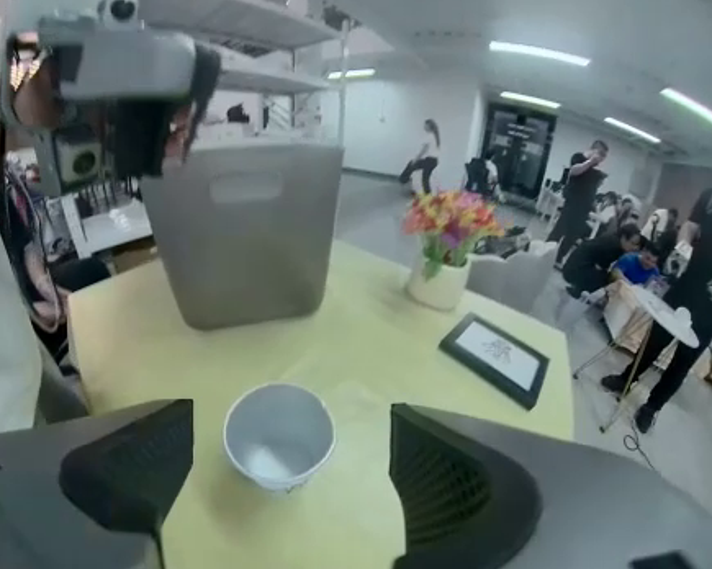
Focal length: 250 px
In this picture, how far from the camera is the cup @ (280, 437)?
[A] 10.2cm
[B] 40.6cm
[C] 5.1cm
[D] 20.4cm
D
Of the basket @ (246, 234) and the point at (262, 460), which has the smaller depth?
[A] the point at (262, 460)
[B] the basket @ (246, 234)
A
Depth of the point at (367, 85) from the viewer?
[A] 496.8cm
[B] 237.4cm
A
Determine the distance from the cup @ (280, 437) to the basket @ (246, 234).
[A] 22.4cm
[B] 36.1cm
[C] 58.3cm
A
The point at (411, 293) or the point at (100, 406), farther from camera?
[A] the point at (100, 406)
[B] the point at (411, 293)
B
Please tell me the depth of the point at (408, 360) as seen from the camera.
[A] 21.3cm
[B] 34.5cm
B
